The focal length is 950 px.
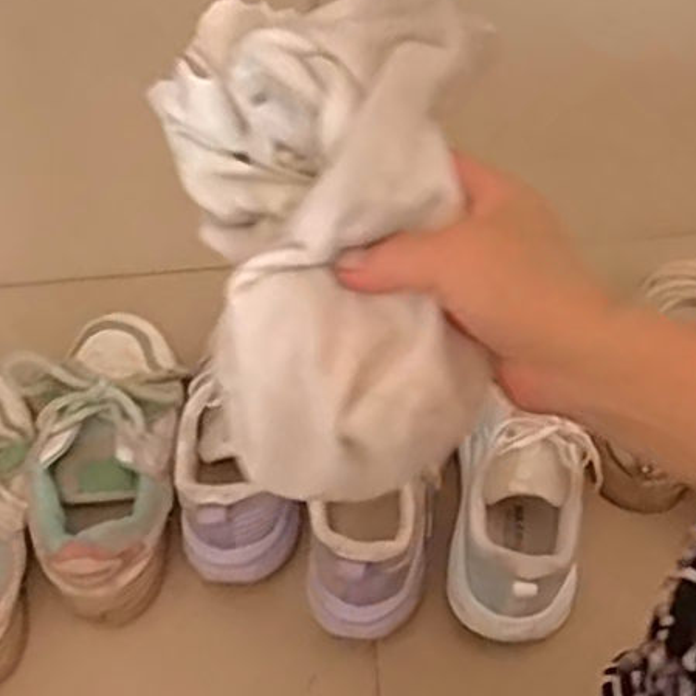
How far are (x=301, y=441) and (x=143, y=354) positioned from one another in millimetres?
481

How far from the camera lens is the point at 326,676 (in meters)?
0.69

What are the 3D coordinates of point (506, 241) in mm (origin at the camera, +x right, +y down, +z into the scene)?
(55, -37, 327)

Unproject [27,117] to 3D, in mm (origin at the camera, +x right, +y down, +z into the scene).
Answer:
(-420, -304, 1302)

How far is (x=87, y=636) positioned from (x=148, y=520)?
3.93 inches

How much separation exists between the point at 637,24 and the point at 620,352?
927 millimetres

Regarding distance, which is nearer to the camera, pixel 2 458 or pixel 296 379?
pixel 296 379

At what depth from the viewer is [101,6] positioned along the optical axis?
4.472ft

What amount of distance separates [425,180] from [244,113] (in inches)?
3.75

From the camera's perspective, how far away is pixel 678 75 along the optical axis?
1.11 meters

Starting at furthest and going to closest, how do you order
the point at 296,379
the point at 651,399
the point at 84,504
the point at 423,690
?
the point at 84,504
the point at 423,690
the point at 296,379
the point at 651,399

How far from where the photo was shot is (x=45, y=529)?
68.2 cm

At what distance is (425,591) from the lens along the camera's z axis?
0.71 meters

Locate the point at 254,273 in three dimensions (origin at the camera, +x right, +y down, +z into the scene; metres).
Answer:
(-0.033, -0.027, 0.350)

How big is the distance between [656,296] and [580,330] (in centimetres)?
53.2

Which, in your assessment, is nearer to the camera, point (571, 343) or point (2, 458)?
point (571, 343)

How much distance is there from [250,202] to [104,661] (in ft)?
1.47

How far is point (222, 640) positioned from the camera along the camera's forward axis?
0.71m

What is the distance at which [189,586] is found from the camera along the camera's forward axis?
2.395ft

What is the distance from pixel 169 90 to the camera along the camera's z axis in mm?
400

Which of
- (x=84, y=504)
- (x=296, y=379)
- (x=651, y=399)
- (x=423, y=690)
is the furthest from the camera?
(x=84, y=504)

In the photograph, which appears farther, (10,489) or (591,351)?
(10,489)

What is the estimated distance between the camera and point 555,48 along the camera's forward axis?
116.2 cm
